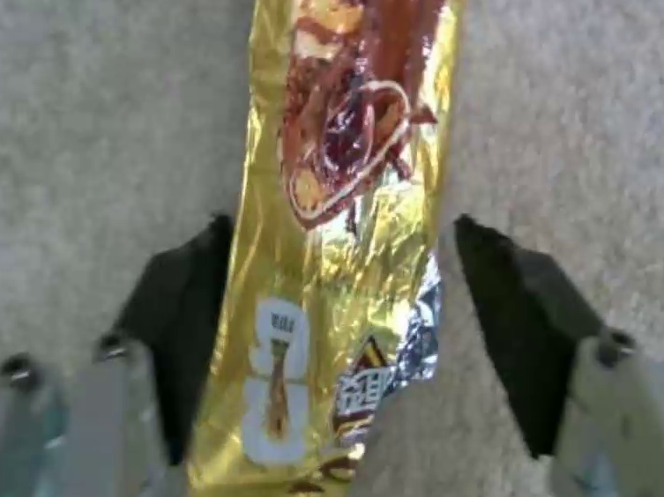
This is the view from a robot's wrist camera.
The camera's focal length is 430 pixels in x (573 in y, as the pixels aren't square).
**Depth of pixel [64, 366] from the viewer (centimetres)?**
12.1 centimetres

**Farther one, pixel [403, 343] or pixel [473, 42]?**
Pixel [473, 42]

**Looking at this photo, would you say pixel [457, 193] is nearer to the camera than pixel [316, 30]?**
No

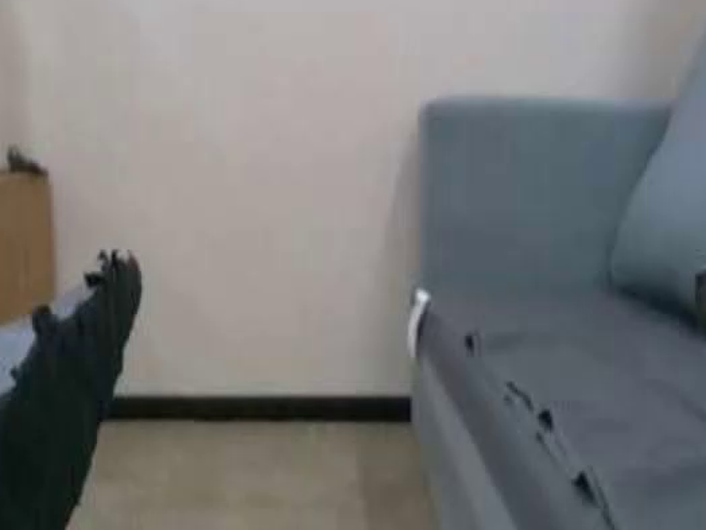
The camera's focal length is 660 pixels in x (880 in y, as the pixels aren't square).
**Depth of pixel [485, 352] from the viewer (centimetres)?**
87.3 centimetres

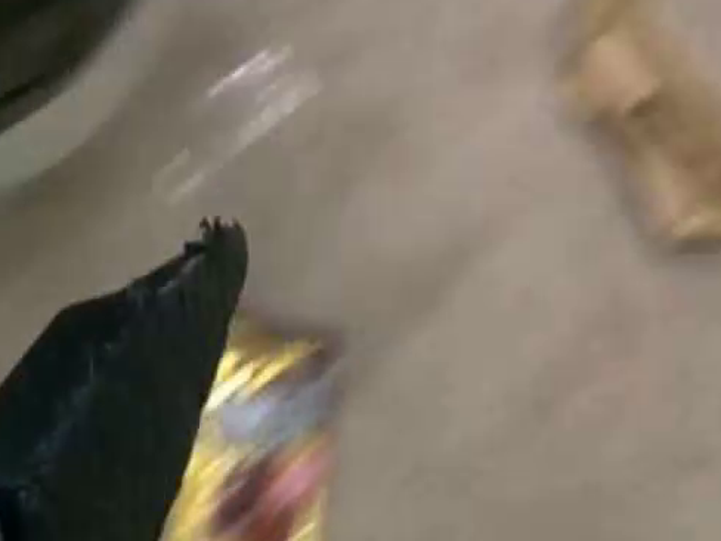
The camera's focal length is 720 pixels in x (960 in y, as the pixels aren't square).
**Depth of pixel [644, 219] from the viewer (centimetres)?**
48.4 centimetres

